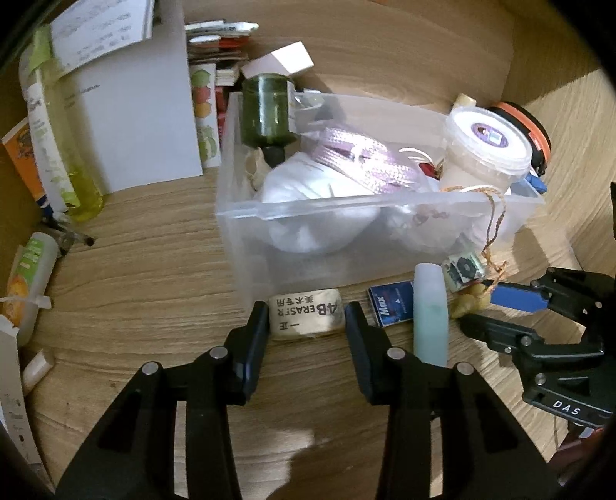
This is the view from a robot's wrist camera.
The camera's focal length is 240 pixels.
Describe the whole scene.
A translucent bin holding a dark green bottle, a lidded white tub and other odds and ends sits on a wood-grain surface. In front of it, a black gripper has its fingers on either side of a white eraser, near a small blue item and a pale teal tube, and part of another black device is at the right. Papers, a bottle of yellowish liquid and other clutter are around the left side and back.

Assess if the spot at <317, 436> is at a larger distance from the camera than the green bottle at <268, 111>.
No.

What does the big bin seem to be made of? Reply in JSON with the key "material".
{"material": "translucent plastic"}

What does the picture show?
A black gripper is at an eraser on a wooden surface, in front of a translucent plastic bin filled with assorted items.

